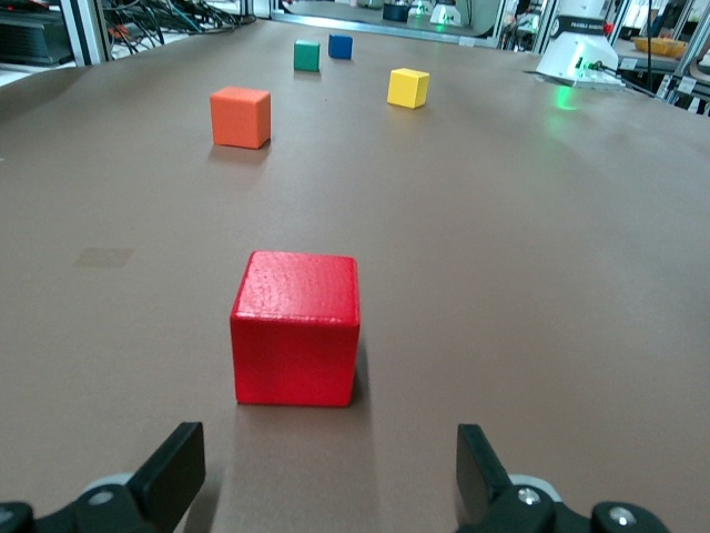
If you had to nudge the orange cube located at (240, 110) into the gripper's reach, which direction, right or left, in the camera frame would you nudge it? right
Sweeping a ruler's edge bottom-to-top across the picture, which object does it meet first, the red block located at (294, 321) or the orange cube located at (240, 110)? the red block
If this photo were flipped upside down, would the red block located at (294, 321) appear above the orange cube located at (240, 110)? yes
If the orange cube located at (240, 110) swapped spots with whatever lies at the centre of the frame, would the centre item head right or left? left
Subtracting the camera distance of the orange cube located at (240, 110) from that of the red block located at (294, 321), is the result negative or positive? negative
